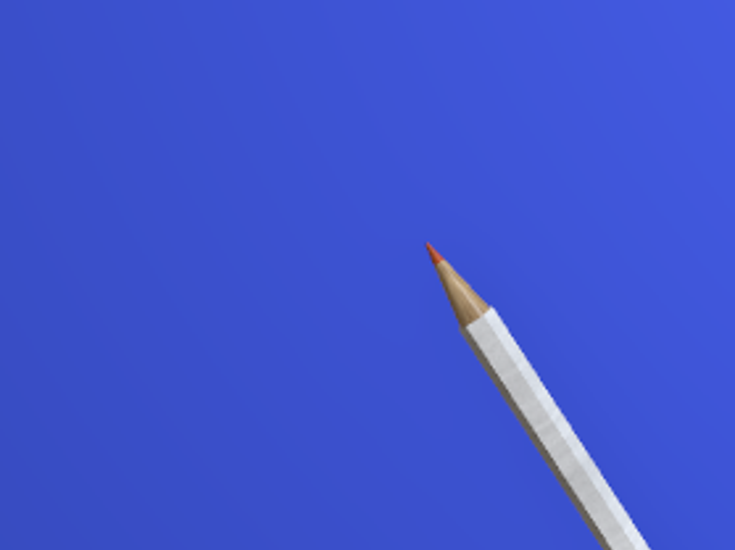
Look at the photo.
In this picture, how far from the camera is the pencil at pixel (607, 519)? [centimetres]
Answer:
around 22.3 cm
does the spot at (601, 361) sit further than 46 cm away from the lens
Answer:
no
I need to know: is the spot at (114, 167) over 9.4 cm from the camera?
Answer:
yes
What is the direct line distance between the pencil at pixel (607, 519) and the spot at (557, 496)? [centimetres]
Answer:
around 1.2 cm
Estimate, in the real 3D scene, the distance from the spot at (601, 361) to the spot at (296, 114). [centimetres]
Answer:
around 7.2 cm
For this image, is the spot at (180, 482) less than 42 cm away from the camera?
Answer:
yes
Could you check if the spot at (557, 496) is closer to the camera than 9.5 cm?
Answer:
no
